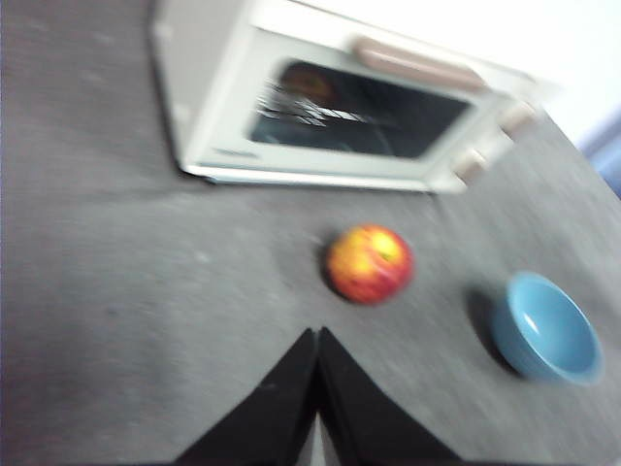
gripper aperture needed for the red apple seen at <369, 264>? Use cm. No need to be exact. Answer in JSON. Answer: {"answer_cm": 8}
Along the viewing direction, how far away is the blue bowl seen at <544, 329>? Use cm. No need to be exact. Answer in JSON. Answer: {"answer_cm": 52}
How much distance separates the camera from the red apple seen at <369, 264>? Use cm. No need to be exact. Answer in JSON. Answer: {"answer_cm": 39}
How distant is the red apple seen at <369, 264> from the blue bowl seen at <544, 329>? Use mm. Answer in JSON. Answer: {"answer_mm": 266}
